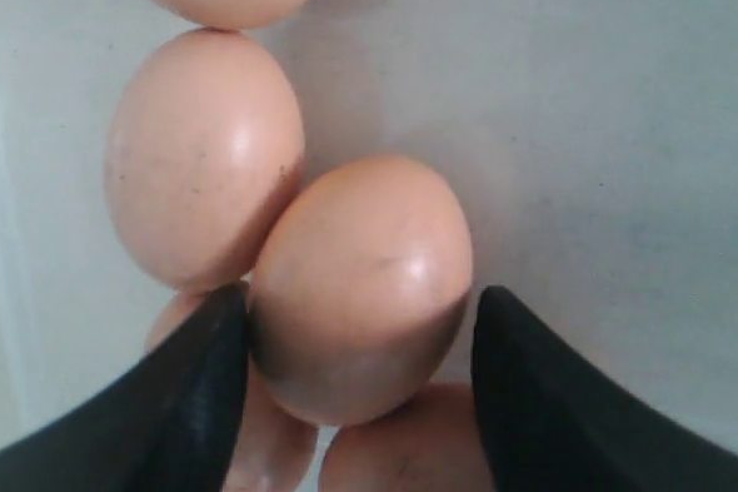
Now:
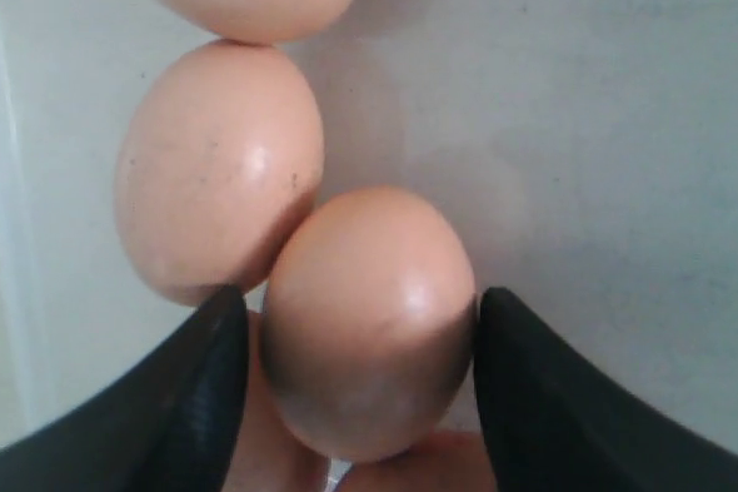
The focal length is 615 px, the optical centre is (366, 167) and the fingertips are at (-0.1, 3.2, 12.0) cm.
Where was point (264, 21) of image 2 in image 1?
[233, 11]
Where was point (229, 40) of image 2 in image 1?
[204, 28]
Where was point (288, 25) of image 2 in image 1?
[255, 14]
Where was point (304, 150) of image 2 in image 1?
[286, 138]
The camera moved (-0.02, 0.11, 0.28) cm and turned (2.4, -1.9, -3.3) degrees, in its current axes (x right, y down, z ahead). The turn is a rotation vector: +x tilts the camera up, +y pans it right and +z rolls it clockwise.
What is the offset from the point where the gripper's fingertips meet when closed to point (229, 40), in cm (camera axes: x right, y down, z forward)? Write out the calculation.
Match in image 1: (204, 28)
Lens distortion: small
Without the rotation = (204, 28) rotated by (-2.4, 1.9, 3.3) degrees = (234, 47)
Disparity in y = 47 − 40 = 7 px, too small to triangulate
Depth ≈ 12.2 cm
Right of the camera = (x − centre x) × depth ÷ focal length = (229 − 366) × 12.2 ÷ 615 = -2.7 cm
Down from the camera = (y − centre y) × depth ÷ focal length = (40 − 167) × 12.2 ÷ 615 = -2.5 cm
From the fingertips = (right, down, depth) − fingertips = (-2.7, -2.5, 12.2) − (-0.1, 3.2, 12.0) = (-2.6, -5.7, 0.2) cm
Between the fingers? no
